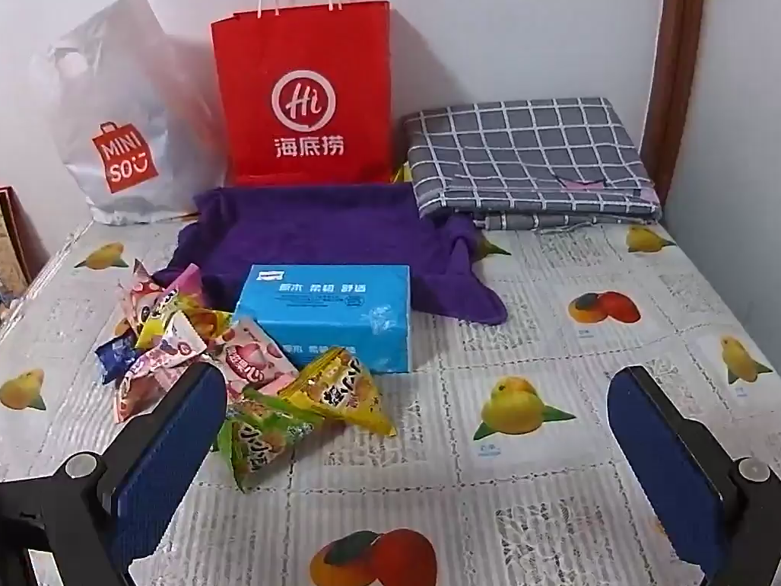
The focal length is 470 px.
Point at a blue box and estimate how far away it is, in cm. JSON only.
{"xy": [313, 309], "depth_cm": 38.5}
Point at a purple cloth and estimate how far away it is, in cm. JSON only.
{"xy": [338, 223], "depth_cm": 60.5}
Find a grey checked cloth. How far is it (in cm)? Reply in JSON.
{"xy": [541, 161], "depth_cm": 65.4}
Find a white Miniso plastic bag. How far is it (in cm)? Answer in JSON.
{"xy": [135, 154], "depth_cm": 55.9}
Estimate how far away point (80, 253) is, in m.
0.542
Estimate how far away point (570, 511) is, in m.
0.282
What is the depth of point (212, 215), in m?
0.580
